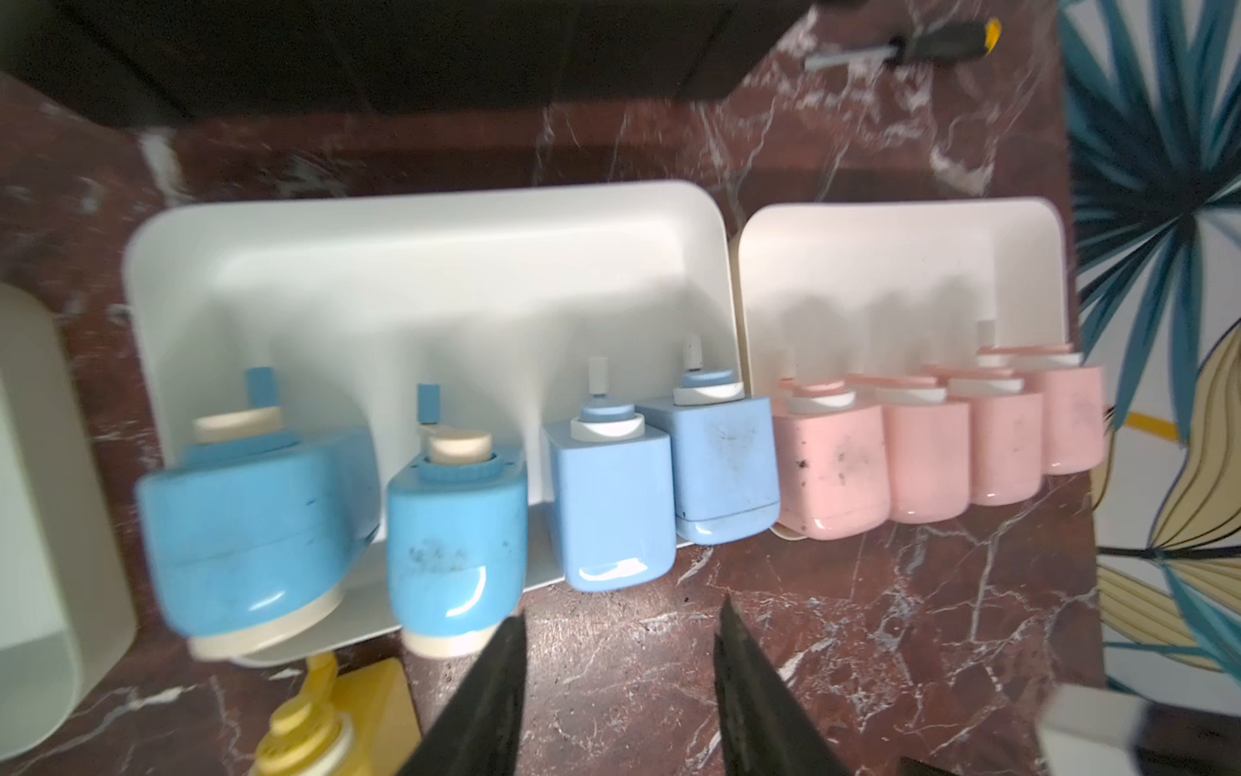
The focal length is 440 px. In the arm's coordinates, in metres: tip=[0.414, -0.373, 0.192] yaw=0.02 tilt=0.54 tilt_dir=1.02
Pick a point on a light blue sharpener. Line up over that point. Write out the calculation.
Light blue sharpener: at (260, 518)
Spot straight below the gripper: (549, 505)
Error right in the image ≈ -0.102 m
Error up in the image ≈ 0.007 m (measured parallel to the ground, though from here the point appears below the landing spot)
Image right, in the arm's axes = (cos(yaw), sin(yaw)) = (cos(0.02), sin(0.02)) = (1.000, 0.020)
Image up, in the arm's axes = (-sin(yaw), cos(yaw)) = (-0.020, 1.000)
Move = error right * image right + error up * image up = -0.102 * (1.000, 0.020) + 0.007 * (-0.020, 1.000) = (-0.102, 0.005) m
Target = tip + move = (0.414, -0.373) + (-0.102, 0.005) = (0.312, -0.368) m
Length of the move = sqrt((-0.102)^2 + 0.005^2) = 0.102 m
Lined up to begin with (within 0.02 m)? 0.102 >= 0.02, so no
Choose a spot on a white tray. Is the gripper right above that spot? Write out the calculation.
White tray: at (467, 292)
Spot straight below the gripper: (549, 505)
Error right in the image ≈ -0.035 m
Error up in the image ≈ 0.098 m
Image right, in the arm's axes = (cos(yaw), sin(yaw)) = (cos(0.02), sin(0.02)) = (1.000, 0.020)
Image up, in the arm's axes = (-sin(yaw), cos(yaw)) = (-0.020, 1.000)
Move = error right * image right + error up * image up = -0.035 * (1.000, 0.020) + 0.098 * (-0.020, 1.000) = (-0.037, 0.097) m
Target = tip + move = (0.414, -0.373) + (-0.037, 0.097) = (0.377, -0.276) m
Length of the move = sqrt((-0.037)^2 + 0.097^2) = 0.104 m
Lined up (within 0.02 m)? 0.104 >= 0.02, so no
